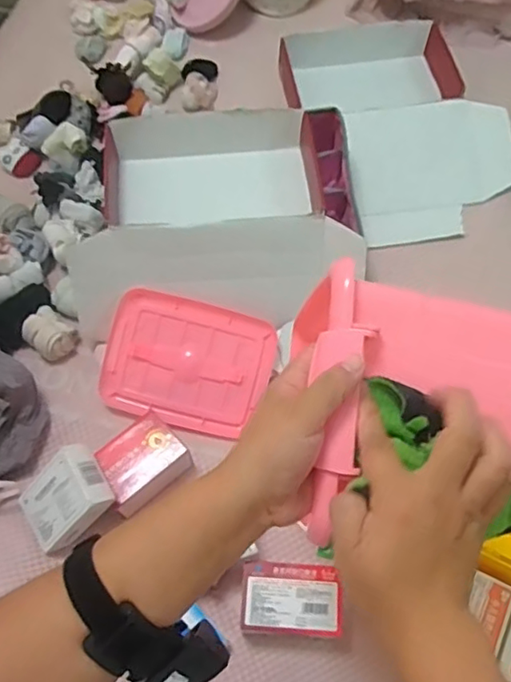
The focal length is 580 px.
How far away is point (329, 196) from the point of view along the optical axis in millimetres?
1110

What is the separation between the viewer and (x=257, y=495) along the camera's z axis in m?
0.327

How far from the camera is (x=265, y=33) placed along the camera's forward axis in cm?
152.1

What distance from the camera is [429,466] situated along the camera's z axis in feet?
1.052

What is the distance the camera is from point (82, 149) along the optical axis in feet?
3.977

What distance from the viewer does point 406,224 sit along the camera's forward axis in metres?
1.167

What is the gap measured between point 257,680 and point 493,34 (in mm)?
1498

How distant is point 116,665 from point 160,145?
3.133 feet

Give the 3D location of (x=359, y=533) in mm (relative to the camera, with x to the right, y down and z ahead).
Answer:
(58, 109, 316)

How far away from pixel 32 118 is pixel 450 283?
87.8 cm

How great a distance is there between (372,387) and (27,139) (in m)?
1.107

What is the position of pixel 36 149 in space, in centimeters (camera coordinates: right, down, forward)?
(-44.8, -38.1, 124.9)

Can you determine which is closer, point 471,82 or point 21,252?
point 21,252

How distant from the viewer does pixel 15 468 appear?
89.7 cm

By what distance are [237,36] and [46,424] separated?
3.526 feet

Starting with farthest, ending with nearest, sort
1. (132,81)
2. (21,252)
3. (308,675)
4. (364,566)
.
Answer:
(132,81) > (21,252) > (308,675) > (364,566)

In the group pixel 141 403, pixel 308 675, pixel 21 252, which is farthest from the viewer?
pixel 21 252

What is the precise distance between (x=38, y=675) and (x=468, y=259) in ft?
3.378

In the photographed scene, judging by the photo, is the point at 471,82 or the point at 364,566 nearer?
the point at 364,566

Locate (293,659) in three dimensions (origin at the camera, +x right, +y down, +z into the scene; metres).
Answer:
(0.053, 0.457, 0.786)

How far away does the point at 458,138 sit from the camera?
1.207m

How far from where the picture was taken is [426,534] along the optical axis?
1.014 feet
